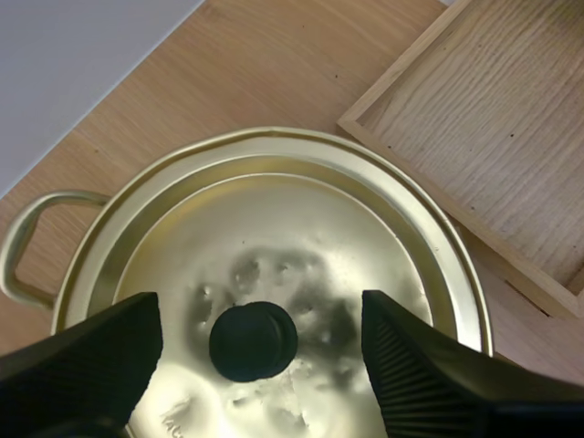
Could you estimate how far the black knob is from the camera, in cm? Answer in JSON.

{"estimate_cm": 11.0}

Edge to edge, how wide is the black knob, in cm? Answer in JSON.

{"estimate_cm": 2.3}

